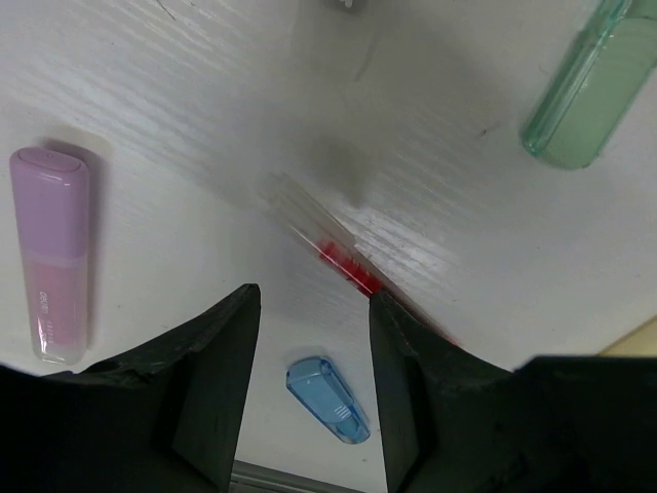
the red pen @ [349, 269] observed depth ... 7.1 inches
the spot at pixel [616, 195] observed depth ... 6.6 inches
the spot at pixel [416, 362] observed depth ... 3.1 inches
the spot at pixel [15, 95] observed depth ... 5.3 inches
